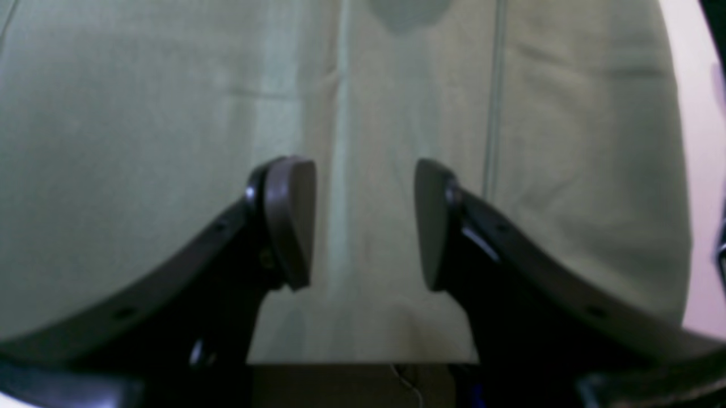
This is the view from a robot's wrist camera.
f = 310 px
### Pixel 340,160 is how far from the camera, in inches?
8.9 in

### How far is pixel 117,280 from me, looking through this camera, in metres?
0.192 m

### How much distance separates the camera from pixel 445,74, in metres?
0.249 m

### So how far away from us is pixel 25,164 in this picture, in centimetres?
19.3 cm

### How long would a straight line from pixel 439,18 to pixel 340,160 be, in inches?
5.8 in

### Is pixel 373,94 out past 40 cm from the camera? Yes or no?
No

